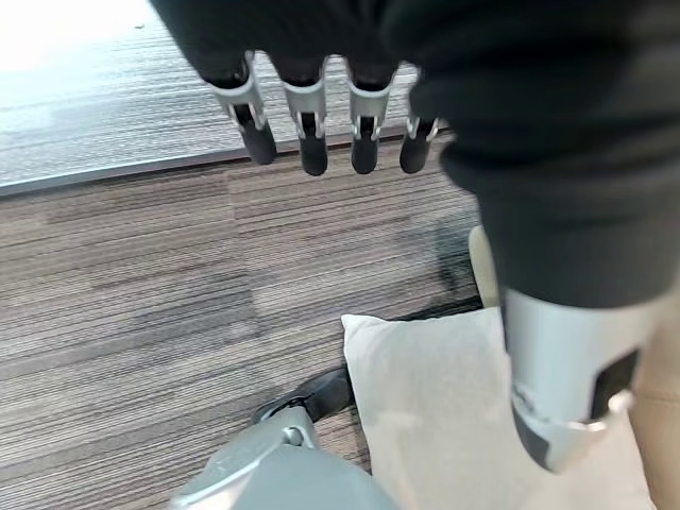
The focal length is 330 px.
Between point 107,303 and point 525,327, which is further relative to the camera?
point 107,303

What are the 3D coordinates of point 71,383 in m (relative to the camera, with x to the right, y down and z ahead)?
(-0.400, 0.158, 0.483)

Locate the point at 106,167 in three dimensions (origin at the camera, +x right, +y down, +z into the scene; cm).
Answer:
(-35.7, -15.8, 49.5)

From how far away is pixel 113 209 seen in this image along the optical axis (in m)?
0.52

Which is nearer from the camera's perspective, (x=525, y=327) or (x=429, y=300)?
(x=525, y=327)

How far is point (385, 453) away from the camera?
462 millimetres

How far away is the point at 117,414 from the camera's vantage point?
48.7cm

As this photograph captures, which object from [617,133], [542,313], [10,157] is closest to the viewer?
[617,133]

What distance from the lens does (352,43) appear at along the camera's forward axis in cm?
6.6

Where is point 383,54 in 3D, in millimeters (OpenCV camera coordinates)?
(7, -43, 65)

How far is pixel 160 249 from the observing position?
53.0 cm

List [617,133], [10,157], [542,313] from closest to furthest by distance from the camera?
[617,133]
[542,313]
[10,157]

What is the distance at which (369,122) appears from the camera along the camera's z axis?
0.538ft

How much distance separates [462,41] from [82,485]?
2.166ft

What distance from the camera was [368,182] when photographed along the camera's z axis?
0.61 metres

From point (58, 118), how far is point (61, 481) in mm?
519

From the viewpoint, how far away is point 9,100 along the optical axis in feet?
1.54

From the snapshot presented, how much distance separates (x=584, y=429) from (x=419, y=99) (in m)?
0.08

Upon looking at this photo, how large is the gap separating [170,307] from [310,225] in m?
0.26

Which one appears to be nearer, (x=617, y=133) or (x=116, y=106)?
(x=617, y=133)

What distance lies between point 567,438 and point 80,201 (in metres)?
0.65

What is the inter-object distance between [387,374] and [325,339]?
12.5cm

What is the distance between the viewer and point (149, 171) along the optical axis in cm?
53.6
